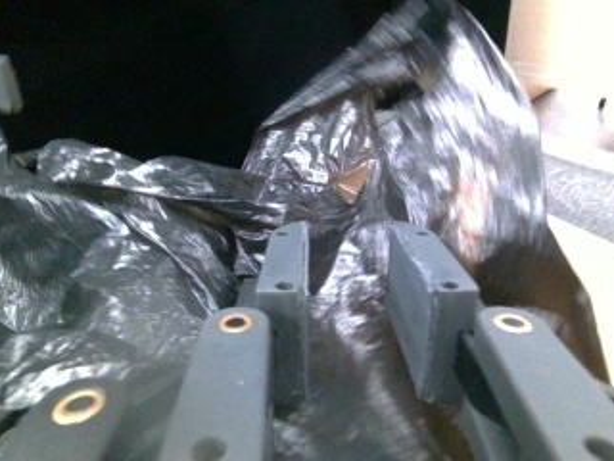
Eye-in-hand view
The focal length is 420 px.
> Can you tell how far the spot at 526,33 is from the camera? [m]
1.504 metres
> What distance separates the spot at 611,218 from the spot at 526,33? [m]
0.730 metres
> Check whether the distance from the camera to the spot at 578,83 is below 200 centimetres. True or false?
True
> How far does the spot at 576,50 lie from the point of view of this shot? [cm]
139.5 centimetres
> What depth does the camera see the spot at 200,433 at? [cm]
4.7 centimetres
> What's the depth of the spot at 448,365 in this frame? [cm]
7.8 centimetres
